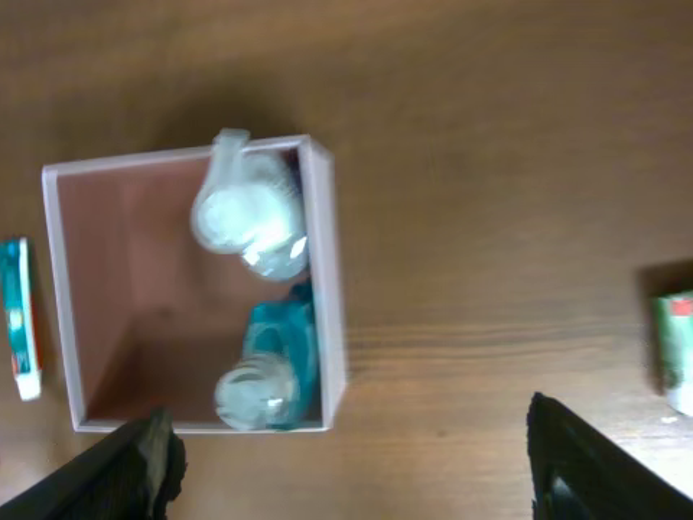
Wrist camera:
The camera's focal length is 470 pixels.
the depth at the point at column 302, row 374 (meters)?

~0.284m

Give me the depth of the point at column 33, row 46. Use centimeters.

~41.4cm

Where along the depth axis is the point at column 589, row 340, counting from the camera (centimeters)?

~37.0cm

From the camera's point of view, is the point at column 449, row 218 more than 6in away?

Yes

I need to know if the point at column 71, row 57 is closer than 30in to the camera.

Yes

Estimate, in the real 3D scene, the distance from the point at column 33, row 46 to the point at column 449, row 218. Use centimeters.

~40.3cm

